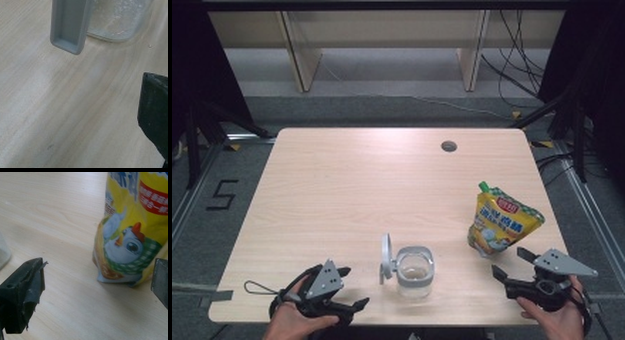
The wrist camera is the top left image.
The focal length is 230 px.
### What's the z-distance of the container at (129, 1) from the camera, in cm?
It's 15.6 centimetres away.

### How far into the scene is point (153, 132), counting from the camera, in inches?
The depth is 3.8 inches.

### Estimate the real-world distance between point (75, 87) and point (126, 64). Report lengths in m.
About 0.044 metres apart.

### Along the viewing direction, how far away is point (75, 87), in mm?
About 165 millimetres.

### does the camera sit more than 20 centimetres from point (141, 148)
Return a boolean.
False

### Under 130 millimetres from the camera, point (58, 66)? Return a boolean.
False

